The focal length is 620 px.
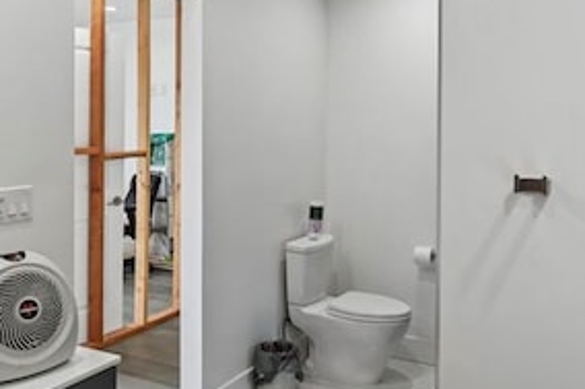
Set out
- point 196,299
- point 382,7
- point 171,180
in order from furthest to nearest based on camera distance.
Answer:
1. point 171,180
2. point 382,7
3. point 196,299

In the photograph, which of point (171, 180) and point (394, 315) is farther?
point (171, 180)

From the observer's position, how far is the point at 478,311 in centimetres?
151

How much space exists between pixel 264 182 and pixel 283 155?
0.26 metres

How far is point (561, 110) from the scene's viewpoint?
1.38 m

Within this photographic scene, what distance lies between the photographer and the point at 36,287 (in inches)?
72.2

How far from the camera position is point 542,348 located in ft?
4.79

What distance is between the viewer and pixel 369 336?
3.40m

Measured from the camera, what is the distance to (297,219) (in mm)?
3871

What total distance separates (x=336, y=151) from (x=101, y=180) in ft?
5.16

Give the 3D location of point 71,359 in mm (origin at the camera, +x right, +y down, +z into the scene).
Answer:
(-656, 481, 1924)

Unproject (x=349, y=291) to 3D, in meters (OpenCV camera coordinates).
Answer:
(0.39, 0.63, 4.21)

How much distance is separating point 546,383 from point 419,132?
2542 millimetres

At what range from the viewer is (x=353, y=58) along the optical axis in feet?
13.1

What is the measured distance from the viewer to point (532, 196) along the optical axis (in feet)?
4.70

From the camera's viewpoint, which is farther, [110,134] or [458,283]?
[110,134]

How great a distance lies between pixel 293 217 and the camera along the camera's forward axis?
3825mm

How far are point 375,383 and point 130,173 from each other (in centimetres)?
271

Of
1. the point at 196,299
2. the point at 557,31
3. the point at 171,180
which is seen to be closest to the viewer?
the point at 557,31

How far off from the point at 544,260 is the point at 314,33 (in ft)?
9.07

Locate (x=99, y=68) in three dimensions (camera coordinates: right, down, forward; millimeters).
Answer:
(-1272, -845, 4065)

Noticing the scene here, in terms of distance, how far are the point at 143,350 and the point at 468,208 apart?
10.2ft

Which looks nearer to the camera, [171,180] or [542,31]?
[542,31]
